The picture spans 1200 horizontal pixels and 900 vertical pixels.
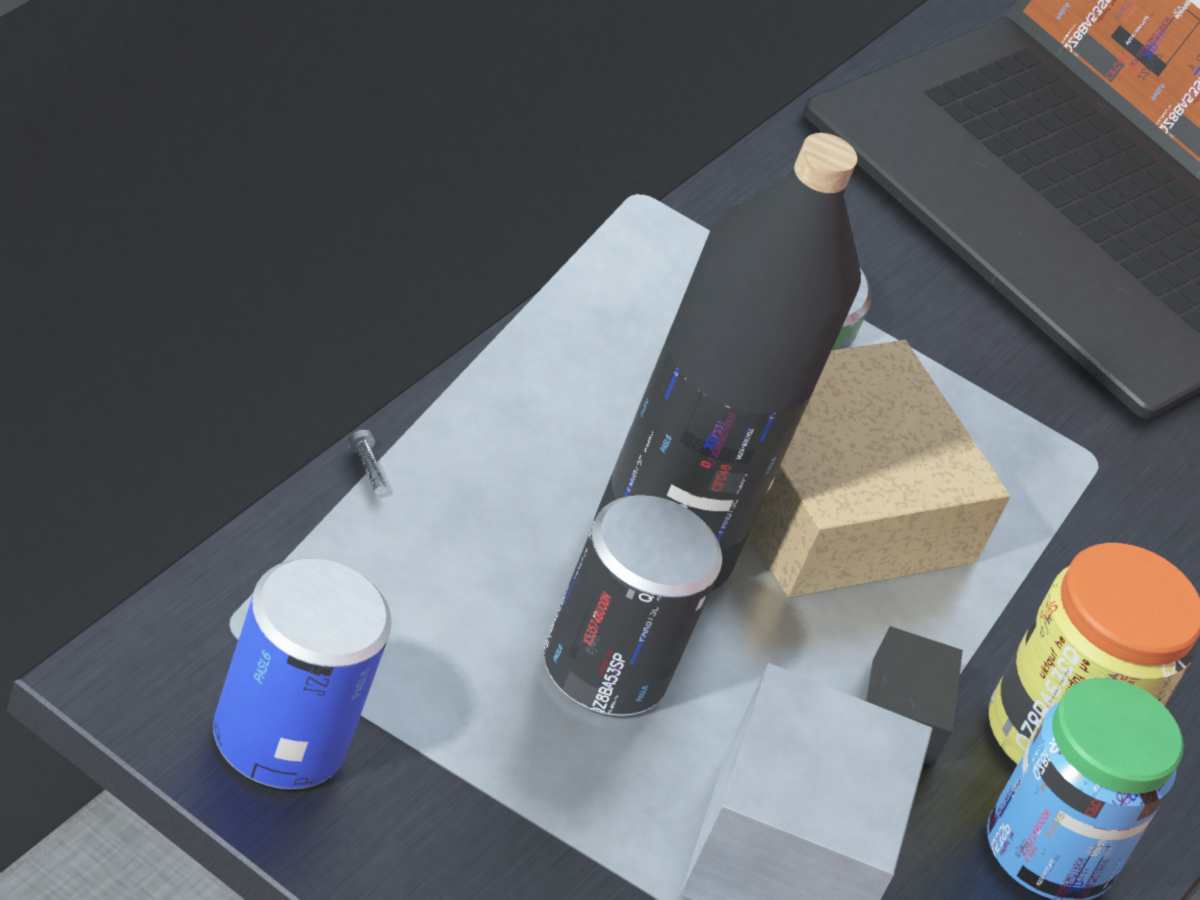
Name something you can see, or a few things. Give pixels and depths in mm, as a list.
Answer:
- box (808, 797): 1919 mm
- block (917, 683): 2070 mm

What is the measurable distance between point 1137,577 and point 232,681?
20.43 inches

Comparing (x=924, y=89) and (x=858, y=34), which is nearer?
(x=924, y=89)

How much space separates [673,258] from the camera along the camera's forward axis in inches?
91.40

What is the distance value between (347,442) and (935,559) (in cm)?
36.1

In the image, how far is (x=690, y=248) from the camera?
2.333m

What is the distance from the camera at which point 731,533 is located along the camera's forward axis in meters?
2.081

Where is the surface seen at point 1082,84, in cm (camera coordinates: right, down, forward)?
(34.2, -25.9, 256.2)

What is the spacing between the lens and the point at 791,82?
3276 mm

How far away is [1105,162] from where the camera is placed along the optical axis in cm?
250.5

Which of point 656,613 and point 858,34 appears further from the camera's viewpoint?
point 858,34

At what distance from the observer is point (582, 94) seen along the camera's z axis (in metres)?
2.830

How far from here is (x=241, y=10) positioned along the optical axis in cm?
222.3

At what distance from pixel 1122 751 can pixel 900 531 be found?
233mm

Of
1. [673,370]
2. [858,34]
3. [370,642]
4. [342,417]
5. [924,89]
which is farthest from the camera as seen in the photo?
[858,34]

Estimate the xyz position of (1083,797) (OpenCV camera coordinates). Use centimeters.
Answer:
(26.3, 18.9, 196.3)

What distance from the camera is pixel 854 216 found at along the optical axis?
240.5 cm

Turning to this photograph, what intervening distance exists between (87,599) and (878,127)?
66.3 centimetres
